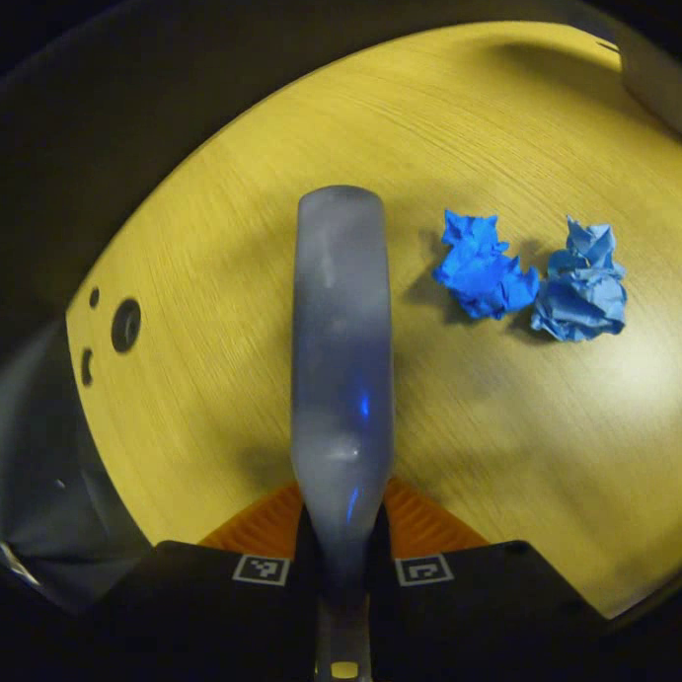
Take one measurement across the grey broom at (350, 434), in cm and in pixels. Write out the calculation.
Actual span ≈ 3.3 cm
Edge pixels: (291, 434), (393, 434)
Apparent span = 393 - 291 = 102 px
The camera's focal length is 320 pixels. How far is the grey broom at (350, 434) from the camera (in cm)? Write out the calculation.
Distance from the camera = focal length × actual span / apparent span = 320 × 3.3 / 102 = 10.4 cm
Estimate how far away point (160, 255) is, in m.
0.228
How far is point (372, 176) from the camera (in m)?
0.164
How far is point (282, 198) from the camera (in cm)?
18.6
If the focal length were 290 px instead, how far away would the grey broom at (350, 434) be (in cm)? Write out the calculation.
Distance from the camera = focal length × actual span / apparent span = 290 × 3.3 / 102 = 9.4 cm
